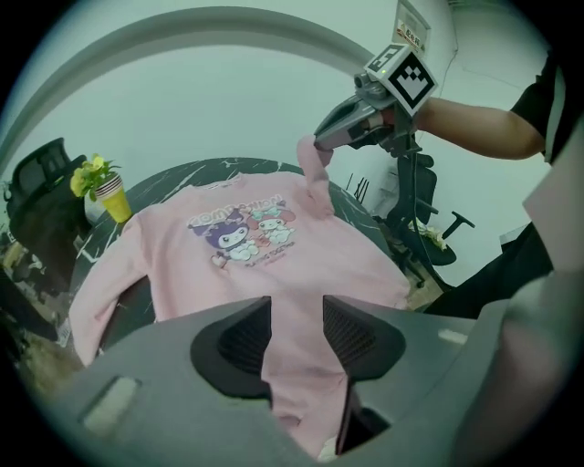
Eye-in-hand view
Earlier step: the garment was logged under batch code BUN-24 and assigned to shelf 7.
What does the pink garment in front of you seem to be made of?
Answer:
It seems to be made of soft fabric.
what depth is the sleeve seen at (315, 178) at
Reply in plain English.
Answer:
The sleeve seen at (315, 178) has a depth from the camera of 22.3 centimeters.
Say the depth of the spot at (215, 268). Reply in plain English.
Answer:
Relative to the camera, the spot at (215, 268) sits at a depth of 17.7 centimeters.
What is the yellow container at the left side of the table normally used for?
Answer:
It is normally used for holding flowers or a plant.
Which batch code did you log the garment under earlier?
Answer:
The garment was logged under batch code BUN-24.
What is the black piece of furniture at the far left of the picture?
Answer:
An office chair.
From this vantage point, how far off is the spot at (407, 259)? Reply in plain English.
Answer:
Looking through the camera, the spot at (407, 259) is about 103.4 centimeters away.
